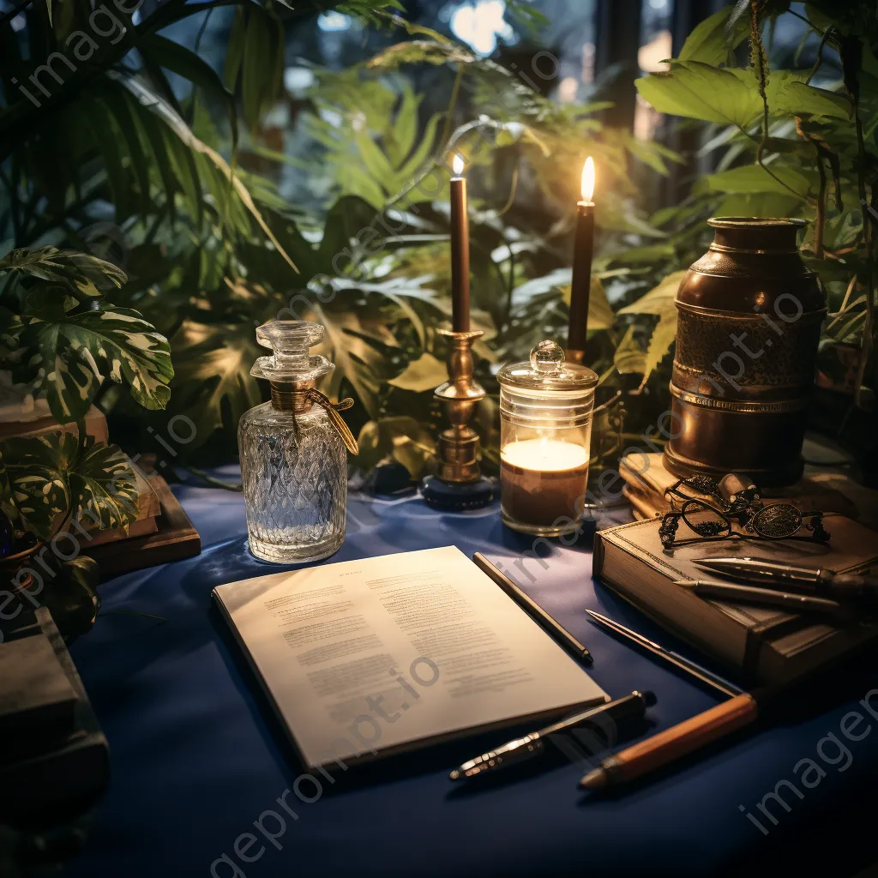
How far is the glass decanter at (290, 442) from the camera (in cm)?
86.5
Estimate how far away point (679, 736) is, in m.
0.564
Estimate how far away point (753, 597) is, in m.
0.663
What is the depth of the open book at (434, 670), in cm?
66.4
